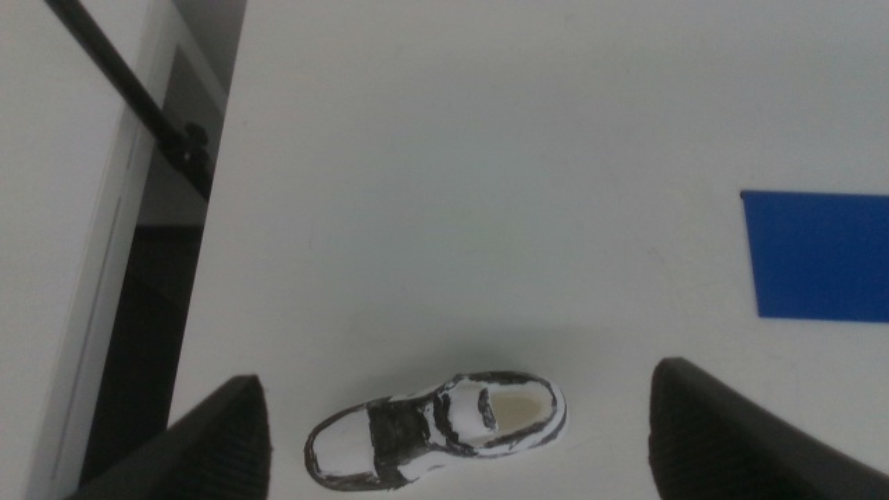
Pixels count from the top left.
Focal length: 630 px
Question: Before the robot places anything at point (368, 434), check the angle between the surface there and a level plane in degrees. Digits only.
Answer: 18

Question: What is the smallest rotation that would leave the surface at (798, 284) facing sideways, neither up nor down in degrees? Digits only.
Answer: 89

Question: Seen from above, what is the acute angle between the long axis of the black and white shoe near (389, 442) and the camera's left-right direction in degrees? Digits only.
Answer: 13

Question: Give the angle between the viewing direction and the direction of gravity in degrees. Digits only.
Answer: 25

